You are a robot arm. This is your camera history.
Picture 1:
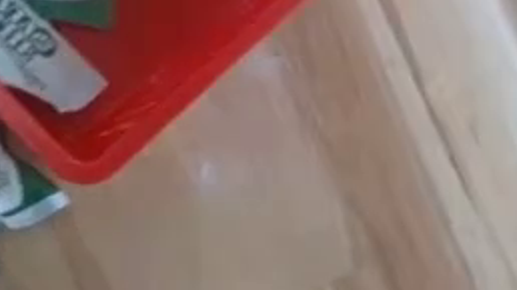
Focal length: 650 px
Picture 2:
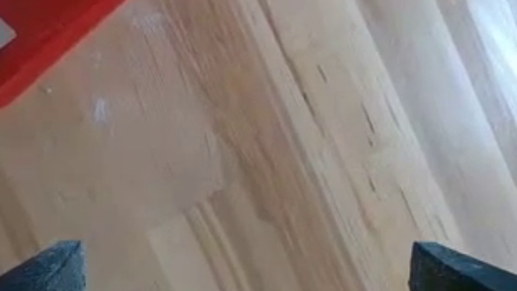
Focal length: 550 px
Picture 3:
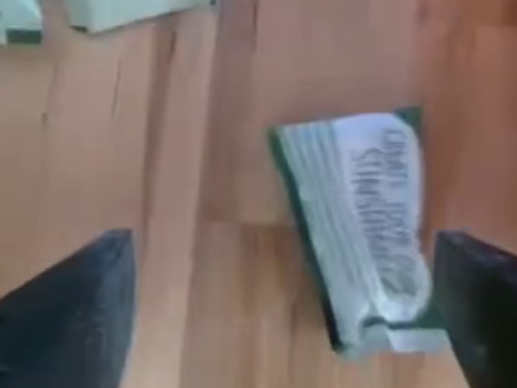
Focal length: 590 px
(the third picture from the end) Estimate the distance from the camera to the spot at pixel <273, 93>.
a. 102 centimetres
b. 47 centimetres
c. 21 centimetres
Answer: c
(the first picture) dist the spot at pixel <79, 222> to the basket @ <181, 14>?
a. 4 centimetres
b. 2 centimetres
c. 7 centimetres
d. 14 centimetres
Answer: c
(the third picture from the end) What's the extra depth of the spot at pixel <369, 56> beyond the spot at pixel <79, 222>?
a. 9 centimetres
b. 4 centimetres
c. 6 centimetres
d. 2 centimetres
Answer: b
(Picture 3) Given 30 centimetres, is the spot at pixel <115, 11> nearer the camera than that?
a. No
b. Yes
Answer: b
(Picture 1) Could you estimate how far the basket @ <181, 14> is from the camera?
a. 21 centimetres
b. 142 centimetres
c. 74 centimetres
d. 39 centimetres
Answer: a
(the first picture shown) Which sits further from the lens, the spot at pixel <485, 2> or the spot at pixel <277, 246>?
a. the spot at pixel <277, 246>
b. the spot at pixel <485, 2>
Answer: b
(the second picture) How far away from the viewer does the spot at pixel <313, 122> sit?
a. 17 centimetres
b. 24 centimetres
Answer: b
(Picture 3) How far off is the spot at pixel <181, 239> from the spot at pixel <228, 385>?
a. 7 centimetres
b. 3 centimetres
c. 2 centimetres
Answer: b
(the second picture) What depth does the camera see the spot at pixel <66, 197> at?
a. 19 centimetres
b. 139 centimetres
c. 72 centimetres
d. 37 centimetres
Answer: a
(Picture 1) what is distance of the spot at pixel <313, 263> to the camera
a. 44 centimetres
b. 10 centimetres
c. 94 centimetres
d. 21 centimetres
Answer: d
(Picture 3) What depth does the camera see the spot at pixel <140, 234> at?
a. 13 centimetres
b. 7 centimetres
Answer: a
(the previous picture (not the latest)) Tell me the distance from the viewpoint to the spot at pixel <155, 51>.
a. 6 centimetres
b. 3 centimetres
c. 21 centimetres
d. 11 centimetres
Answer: c
